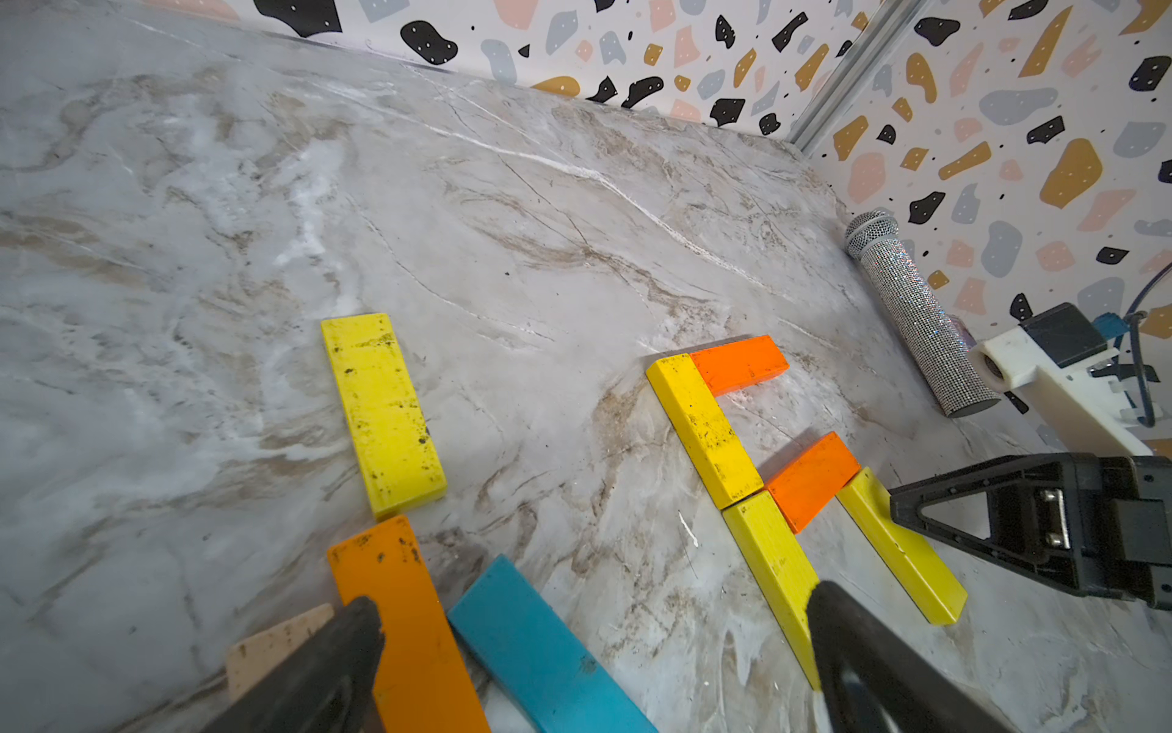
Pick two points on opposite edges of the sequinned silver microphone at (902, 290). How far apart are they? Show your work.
Real size ~ 21.7 cm
Endpoints: (859, 215), (974, 413)
Size in pixels = sqrt((974 - 859)**2 + (413 - 215)**2) = 229 px
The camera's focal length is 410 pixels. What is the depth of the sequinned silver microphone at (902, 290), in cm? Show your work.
Distance = focal length * real size / size in pixels = 410 * 21.7 / 229 = 38.9 cm
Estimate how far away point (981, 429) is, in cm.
40.0
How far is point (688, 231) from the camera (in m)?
0.38
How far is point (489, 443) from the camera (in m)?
0.20
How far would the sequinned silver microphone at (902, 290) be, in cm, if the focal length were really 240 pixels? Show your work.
Distance = focal length * real size / size in pixels = 240 * 21.7 / 229 = 22.7 cm
